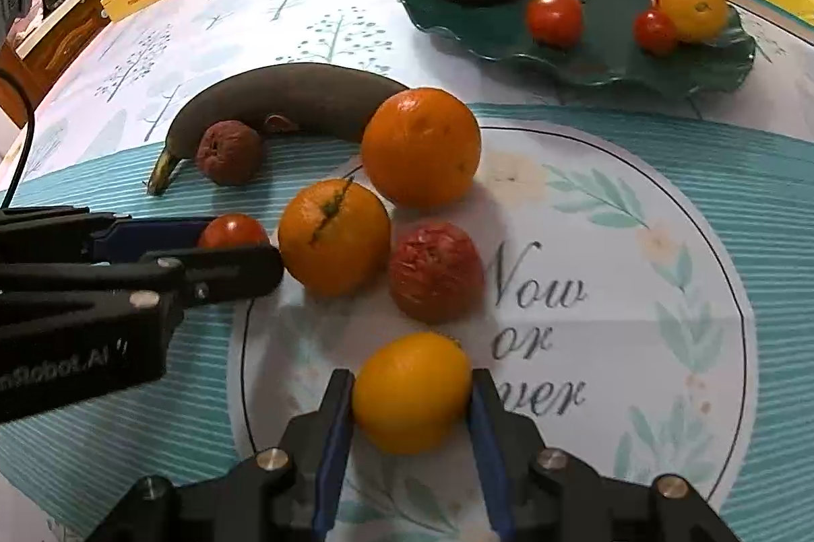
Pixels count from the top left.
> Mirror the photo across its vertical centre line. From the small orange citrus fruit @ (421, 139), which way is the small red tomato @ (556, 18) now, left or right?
left
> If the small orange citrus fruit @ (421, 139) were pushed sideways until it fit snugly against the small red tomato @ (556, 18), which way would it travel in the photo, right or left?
right
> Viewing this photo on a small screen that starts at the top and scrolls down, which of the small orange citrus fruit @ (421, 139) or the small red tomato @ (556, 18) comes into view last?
the small orange citrus fruit
